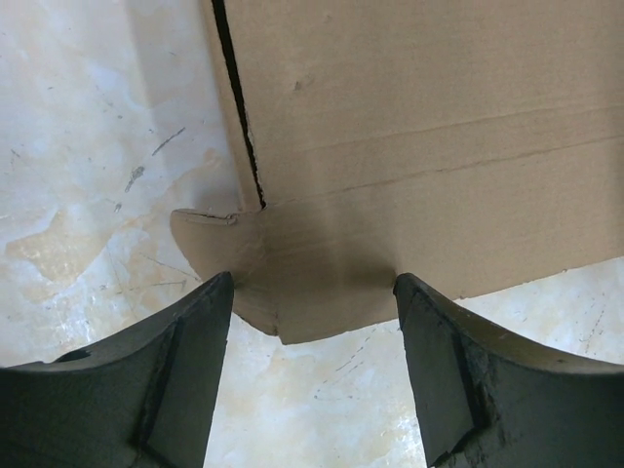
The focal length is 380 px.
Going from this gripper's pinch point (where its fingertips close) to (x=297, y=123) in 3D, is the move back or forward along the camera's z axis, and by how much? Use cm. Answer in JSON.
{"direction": "back", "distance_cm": 1.8}

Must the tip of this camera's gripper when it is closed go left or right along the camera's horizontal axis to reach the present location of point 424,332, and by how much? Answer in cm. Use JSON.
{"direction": "right", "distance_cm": 3.1}

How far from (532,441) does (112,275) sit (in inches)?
6.96

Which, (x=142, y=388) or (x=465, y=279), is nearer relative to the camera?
(x=142, y=388)

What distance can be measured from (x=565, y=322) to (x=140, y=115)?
287 mm

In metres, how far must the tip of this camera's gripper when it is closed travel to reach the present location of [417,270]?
0.04

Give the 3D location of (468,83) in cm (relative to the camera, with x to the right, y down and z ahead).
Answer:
(5.8, -5.8, 14.5)

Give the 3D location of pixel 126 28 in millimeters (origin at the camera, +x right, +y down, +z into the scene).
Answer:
(-85, -91, 167)

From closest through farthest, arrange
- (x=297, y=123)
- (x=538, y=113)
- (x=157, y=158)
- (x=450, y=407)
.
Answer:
(x=450, y=407), (x=297, y=123), (x=538, y=113), (x=157, y=158)

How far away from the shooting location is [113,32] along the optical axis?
0.17 meters

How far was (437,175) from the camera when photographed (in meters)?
0.15

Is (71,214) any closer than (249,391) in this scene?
Yes

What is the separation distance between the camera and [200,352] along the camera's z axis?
0.355 feet

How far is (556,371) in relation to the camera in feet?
0.17

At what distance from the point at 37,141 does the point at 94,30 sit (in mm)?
54

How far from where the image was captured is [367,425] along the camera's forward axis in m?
0.23

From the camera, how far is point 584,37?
0.15 meters

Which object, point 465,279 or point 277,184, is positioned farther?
point 465,279

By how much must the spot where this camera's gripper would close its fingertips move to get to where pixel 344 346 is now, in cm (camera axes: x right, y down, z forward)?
(1.5, 4.4, 6.6)

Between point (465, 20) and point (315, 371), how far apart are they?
181 mm

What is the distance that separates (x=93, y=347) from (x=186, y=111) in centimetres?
12.7

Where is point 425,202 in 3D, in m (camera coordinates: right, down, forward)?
(0.042, -0.013, 0.148)

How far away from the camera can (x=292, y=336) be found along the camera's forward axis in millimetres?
149

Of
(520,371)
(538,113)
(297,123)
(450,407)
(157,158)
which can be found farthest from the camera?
(157,158)

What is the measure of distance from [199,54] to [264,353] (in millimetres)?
152

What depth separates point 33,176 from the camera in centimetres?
16.5

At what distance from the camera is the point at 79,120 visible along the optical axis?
0.547 ft
